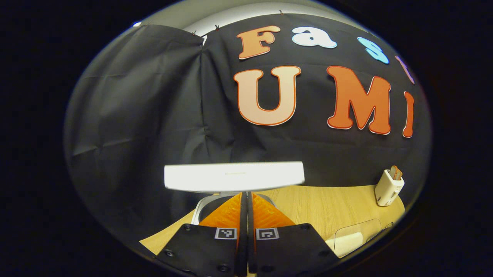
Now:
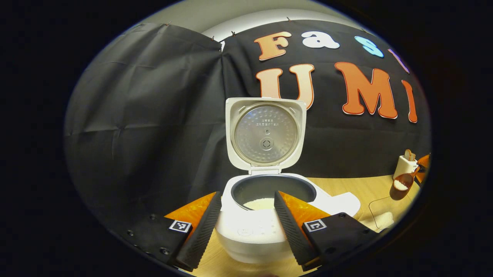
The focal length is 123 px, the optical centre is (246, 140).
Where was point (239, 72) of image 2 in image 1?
[217, 71]
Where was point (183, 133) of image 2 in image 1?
[158, 143]
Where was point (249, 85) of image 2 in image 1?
[227, 86]
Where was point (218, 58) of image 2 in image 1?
[197, 55]
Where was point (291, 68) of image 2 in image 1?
[273, 70]
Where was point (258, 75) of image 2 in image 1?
[236, 77]
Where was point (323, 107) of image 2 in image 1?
[305, 119]
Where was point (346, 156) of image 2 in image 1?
[326, 169]
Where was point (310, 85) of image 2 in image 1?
[293, 92]
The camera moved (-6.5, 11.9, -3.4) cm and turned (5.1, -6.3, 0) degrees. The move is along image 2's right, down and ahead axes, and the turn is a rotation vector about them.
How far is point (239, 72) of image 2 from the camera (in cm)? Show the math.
Same point in image 1: (217, 71)
Lens distortion: too large to triangulate
Estimated depth ≈ 83.7 cm
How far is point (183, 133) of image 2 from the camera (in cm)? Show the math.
Same point in image 1: (158, 143)
Lens distortion: too large to triangulate
Estimated depth ≈ 65.1 cm
